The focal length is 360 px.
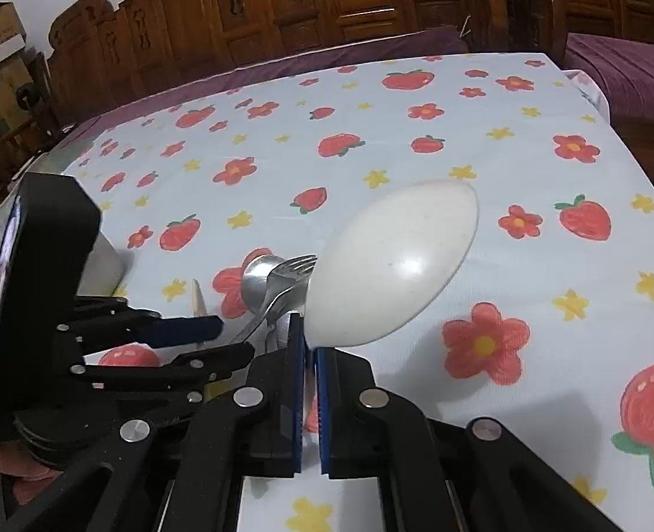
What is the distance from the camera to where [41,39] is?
4.212ft

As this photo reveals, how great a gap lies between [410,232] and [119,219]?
0.433 m

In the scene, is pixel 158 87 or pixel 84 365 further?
pixel 158 87

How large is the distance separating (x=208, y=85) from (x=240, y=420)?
1294 mm

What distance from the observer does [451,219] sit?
98 mm

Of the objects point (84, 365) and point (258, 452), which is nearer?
point (258, 452)

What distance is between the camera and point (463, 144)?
0.336 meters

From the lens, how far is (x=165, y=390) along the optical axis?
14.9cm

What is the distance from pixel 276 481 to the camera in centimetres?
17.7

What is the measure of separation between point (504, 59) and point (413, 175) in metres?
0.353

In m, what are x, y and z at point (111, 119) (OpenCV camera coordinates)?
(-0.946, -0.632, 1.290)

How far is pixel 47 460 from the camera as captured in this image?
9.6 cm

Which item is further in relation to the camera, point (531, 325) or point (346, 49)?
point (346, 49)

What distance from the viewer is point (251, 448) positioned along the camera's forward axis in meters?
0.070

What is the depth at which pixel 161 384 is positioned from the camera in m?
0.148

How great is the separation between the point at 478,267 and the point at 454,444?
7.48 inches

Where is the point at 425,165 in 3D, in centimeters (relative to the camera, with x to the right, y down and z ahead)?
(9.5, -9.4, 32.7)
